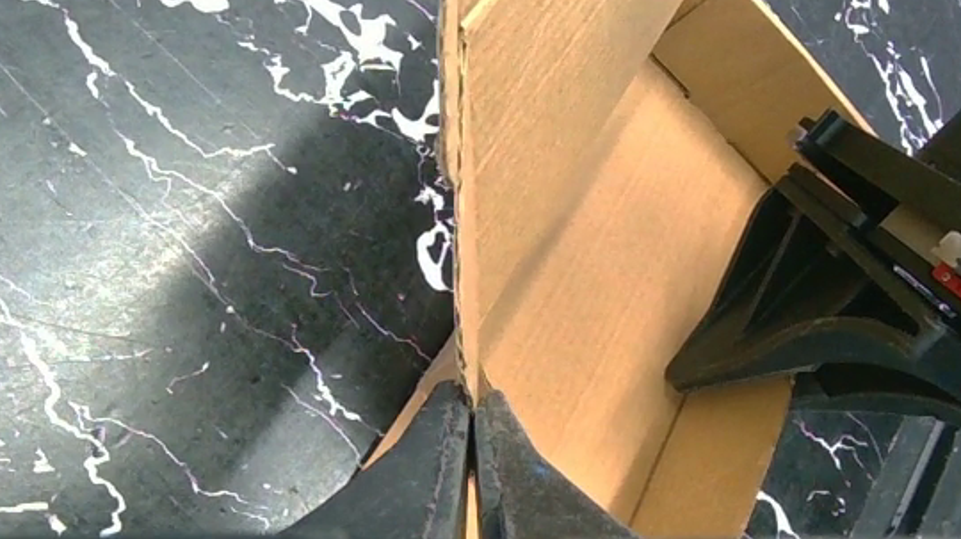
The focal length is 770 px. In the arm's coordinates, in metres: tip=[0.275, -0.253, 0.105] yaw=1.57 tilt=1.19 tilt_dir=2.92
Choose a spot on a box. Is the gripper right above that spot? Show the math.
Box: pixel (661, 168)
Going straight down, the gripper lands at: (329, 435)
Gap right in the picture ≈ 0.127 m
Gap up in the picture ≈ 0.109 m
Picture right, in the arm's axes = (cos(yaw), sin(yaw)) = (cos(1.57), sin(1.57)) = (0.001, 1.000)
Picture up, in the arm's axes = (-sin(yaw), cos(yaw)) = (-1.000, 0.001)
Move = gap right × picture right + gap up × picture up = 0.127 × (0.001, 1.000) + 0.109 × (-1.000, 0.001) = (-0.109, 0.127) m
Goal = tip + move = (0.275, -0.253) + (-0.109, 0.127) = (0.166, -0.126) m
Length of the move = √((-0.109)² + 0.127²) = 0.167 m
Lined up (within 0.02 m)? 0.167 ≥ 0.02, so no
